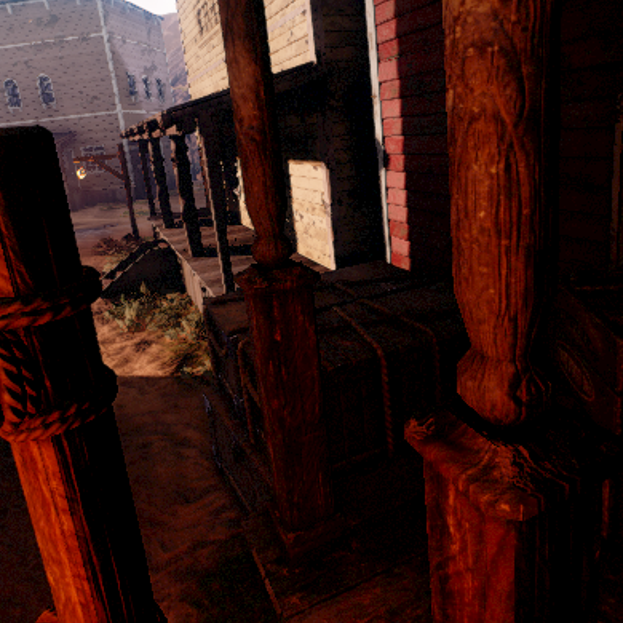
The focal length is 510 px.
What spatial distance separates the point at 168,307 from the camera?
10367 mm

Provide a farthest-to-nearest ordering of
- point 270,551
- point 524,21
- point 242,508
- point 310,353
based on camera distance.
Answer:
point 242,508 > point 270,551 > point 310,353 > point 524,21

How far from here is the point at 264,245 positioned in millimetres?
2516

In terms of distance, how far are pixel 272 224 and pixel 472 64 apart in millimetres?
1681

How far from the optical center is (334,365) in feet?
11.3

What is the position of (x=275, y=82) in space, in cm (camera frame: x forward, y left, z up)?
(699, 51, 329)

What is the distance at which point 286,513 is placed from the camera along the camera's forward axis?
297cm

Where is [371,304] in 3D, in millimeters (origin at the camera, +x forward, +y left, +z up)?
(4353, -512, 77)

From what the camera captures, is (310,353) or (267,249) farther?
(310,353)

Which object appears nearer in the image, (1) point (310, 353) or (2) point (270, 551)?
(1) point (310, 353)

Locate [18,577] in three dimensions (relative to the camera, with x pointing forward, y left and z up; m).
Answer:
(4.56, 2.42, -2.16)

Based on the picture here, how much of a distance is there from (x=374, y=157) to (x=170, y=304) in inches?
207

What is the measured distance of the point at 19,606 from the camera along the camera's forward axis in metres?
4.27

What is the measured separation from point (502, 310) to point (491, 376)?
16 cm

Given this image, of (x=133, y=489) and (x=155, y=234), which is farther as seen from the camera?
(x=155, y=234)

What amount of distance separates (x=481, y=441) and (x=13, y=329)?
0.94m

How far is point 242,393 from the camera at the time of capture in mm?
4496

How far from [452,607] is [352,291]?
3480 mm

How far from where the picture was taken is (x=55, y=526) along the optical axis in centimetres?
105

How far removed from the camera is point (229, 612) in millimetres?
4011

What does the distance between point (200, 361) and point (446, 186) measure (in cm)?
464

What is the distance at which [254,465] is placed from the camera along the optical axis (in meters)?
4.15

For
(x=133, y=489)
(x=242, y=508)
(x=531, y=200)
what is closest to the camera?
(x=531, y=200)
